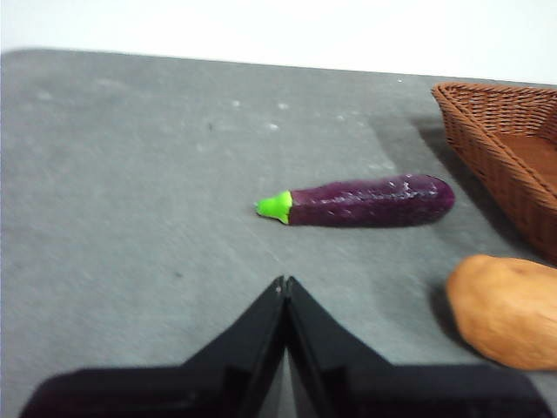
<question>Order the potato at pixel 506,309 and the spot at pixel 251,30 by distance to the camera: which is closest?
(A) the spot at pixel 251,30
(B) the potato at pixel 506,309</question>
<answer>B</answer>
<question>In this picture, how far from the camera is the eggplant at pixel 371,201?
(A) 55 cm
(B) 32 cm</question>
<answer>B</answer>
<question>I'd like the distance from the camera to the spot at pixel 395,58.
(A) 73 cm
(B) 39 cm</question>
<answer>A</answer>
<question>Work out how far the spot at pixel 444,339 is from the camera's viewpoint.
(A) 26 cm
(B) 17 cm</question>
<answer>A</answer>
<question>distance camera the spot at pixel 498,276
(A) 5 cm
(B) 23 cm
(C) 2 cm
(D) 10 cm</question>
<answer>B</answer>
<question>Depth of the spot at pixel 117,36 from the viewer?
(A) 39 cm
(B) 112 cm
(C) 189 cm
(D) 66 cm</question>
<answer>D</answer>
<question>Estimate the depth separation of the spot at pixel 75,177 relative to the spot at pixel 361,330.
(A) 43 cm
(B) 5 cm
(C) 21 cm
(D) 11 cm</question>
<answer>D</answer>
